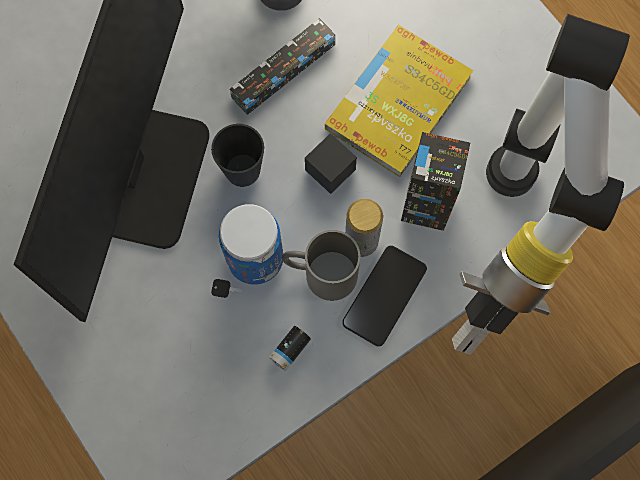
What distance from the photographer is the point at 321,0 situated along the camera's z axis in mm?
1663

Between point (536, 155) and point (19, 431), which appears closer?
point (536, 155)

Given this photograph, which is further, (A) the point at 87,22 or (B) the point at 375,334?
(A) the point at 87,22

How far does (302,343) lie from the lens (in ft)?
4.831

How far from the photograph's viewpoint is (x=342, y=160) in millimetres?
1522

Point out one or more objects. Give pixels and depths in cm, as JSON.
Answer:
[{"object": "cup", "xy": [238, 153], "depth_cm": 157.6}, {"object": "mug", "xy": [329, 264], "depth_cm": 153.1}]

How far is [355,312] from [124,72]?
494 millimetres

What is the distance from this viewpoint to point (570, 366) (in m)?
2.371

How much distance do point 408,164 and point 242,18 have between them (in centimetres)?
37.6

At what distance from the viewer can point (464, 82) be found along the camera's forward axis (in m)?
1.594

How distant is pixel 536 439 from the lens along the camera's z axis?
2.211 metres

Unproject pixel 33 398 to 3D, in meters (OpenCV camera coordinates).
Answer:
(-0.683, 0.378, 2.354)

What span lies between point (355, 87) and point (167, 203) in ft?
1.161

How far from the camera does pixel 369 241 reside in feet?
4.775

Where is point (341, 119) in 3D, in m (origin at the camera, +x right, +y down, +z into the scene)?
(0.034, -0.192, 1.577)

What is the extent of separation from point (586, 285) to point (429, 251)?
101.4 cm

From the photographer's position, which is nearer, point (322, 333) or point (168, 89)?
point (322, 333)

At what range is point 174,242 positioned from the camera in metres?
1.536
